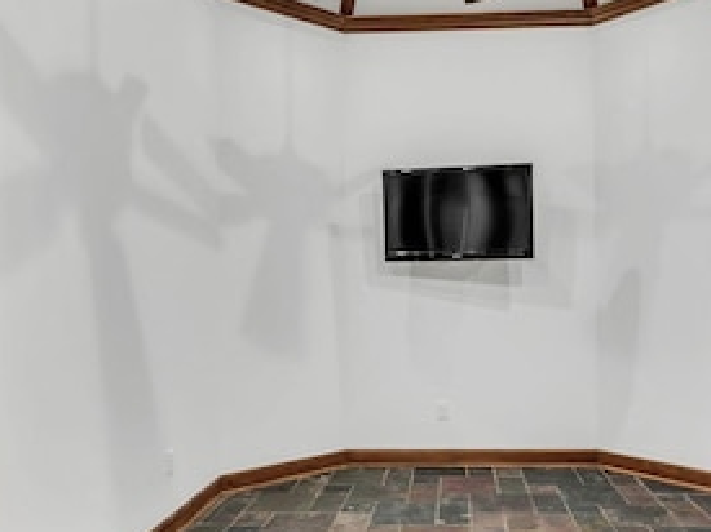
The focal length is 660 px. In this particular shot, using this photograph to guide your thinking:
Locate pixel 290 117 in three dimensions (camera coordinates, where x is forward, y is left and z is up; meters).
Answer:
(4.63, 0.41, 1.01)

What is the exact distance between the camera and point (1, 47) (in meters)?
2.41

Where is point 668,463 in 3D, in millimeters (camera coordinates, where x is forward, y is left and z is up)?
(4058, -2061, -1299)

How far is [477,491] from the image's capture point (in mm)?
4024

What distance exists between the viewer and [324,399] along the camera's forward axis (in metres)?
4.66

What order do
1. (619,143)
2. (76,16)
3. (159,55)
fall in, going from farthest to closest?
(619,143) > (159,55) > (76,16)

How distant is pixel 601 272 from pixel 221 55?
2.89 metres

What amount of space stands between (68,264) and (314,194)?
2.18m

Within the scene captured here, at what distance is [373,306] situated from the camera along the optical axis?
15.6ft

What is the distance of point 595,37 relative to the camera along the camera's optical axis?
15.0 feet

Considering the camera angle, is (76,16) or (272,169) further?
(272,169)

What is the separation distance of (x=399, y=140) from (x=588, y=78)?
1.42 metres

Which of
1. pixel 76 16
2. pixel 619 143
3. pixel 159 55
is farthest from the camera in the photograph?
pixel 619 143

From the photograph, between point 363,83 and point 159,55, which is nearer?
point 159,55

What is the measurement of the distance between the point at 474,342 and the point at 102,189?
2.68 meters

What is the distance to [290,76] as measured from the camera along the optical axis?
4643 millimetres

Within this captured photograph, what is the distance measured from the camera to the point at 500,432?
180 inches

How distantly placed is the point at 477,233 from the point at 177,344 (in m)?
2.11

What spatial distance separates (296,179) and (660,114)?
8.15ft

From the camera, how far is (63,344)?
8.84 ft

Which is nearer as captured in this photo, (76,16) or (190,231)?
(76,16)

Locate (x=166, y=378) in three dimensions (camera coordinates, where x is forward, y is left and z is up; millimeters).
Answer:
(3524, 956, -595)

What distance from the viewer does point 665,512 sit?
11.5ft
